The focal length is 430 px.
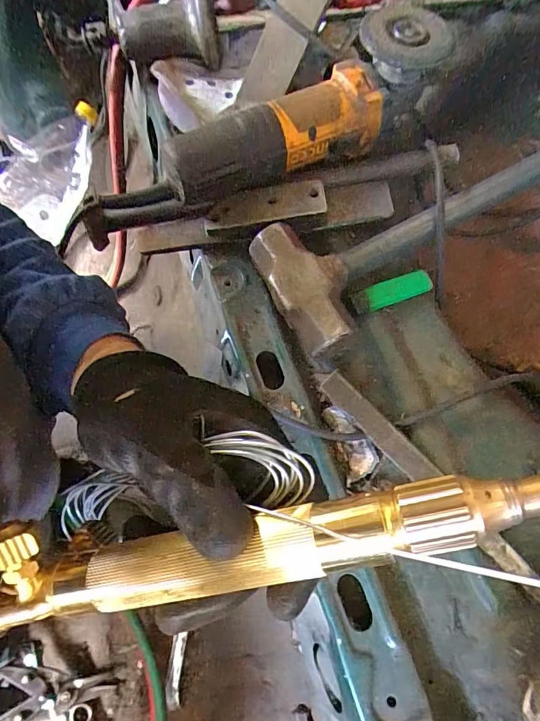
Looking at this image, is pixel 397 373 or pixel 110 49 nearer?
pixel 397 373

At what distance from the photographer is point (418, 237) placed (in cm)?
39.7

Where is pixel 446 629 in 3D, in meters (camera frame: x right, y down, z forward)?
(0.131, 0.200, 0.303)

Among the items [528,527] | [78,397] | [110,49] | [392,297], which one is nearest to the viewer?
[78,397]

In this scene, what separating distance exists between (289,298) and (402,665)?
0.947 ft

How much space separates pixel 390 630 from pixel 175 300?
0.443m

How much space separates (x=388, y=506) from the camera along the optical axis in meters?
0.154

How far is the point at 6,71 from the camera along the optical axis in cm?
76.6

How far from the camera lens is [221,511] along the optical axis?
0.160 meters

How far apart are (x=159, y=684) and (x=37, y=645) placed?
0.223 metres

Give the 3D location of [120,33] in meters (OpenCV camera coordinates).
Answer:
(-0.177, -0.387, 0.533)

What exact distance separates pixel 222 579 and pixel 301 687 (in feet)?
0.996

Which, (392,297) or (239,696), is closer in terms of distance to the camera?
(392,297)

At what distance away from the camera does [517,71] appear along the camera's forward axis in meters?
0.598

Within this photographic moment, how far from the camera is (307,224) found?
1.335ft

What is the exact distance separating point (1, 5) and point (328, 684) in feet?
3.231

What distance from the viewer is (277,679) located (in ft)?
1.351

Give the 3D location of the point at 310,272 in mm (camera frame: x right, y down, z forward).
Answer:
(35, -75, 368)

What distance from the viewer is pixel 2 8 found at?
68.9cm

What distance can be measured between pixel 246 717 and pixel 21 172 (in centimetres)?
94.9

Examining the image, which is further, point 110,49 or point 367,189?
point 110,49

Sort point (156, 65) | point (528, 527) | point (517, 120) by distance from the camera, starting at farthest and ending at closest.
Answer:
point (517, 120) > point (156, 65) > point (528, 527)

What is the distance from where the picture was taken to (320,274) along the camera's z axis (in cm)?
36.4
